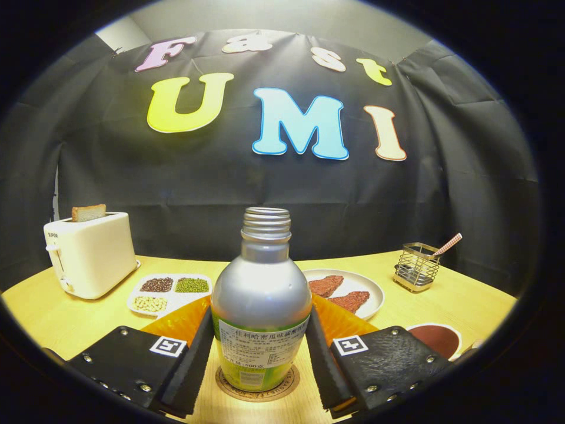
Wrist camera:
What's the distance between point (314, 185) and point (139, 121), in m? 0.669
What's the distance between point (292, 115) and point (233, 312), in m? 0.667
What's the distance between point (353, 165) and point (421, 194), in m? 0.433
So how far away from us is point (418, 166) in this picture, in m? 0.736
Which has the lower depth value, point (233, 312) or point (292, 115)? point (233, 312)
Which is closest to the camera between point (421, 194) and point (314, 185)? point (314, 185)
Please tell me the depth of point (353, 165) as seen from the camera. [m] 0.644
